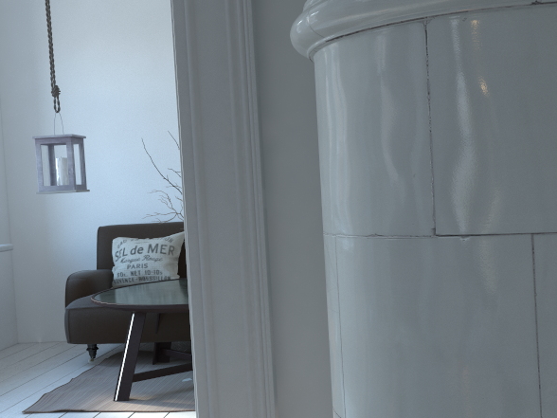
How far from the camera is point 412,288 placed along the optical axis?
1238 mm

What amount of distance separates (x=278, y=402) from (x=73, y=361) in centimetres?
379

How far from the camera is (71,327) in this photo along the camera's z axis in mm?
5163

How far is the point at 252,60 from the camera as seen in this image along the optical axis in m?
1.79

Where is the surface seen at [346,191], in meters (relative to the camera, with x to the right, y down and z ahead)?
(0.11, -0.03, 1.35)

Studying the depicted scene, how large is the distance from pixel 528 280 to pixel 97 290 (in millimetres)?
4510

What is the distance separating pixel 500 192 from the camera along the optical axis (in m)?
1.16

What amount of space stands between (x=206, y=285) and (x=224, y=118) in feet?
1.19

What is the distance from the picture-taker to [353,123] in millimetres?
1316

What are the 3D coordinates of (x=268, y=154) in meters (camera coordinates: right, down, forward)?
(-0.02, -0.12, 1.85)

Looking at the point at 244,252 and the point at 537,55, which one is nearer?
the point at 537,55

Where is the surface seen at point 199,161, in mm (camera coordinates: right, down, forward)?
(-169, -101, 1818)

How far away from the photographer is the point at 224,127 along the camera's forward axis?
181cm

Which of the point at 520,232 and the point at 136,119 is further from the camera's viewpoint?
the point at 136,119

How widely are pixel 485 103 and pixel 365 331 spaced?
0.40 m

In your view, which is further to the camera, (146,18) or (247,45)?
(146,18)

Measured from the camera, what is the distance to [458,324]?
1.20 m

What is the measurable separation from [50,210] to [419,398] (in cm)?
526

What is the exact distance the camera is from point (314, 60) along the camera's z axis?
58.1 inches

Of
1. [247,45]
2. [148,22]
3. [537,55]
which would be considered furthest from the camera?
[148,22]

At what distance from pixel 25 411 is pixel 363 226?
3.27m

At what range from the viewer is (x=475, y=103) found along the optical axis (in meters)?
1.17

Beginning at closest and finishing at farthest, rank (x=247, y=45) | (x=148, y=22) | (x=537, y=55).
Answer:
(x=537, y=55) < (x=247, y=45) < (x=148, y=22)
